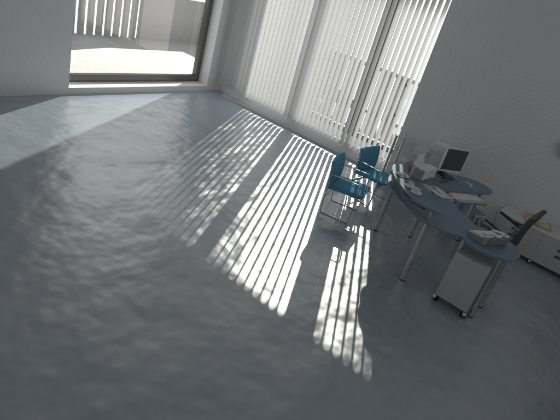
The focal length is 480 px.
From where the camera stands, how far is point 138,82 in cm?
879

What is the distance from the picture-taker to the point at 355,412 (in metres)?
3.46

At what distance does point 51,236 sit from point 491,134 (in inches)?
230

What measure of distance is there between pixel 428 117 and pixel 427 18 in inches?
57.5

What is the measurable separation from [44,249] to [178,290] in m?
1.20

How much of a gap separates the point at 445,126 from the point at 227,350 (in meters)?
5.19

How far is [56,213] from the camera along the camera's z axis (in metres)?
4.67

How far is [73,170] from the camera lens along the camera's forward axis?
550cm

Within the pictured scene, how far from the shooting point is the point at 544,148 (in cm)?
656

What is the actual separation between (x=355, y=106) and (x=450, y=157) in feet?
8.36

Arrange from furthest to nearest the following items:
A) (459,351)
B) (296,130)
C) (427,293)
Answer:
(296,130) > (427,293) > (459,351)

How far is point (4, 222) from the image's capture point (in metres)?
4.33

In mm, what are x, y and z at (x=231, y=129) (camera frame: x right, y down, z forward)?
(-819, -1365, 8206)

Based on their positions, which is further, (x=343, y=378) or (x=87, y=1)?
(x=87, y=1)

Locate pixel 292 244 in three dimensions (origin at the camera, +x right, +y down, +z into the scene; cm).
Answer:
(14, 38, 533)

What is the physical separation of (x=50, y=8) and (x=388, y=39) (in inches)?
197

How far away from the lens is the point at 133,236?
4.66 meters

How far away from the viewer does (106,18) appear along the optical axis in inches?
310

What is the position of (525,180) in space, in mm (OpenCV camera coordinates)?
(3434, -410, 6791)

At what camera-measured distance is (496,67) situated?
672cm

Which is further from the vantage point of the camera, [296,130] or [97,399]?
[296,130]

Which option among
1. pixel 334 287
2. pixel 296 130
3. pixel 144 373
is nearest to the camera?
pixel 144 373

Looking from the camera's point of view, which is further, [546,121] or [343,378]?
[546,121]
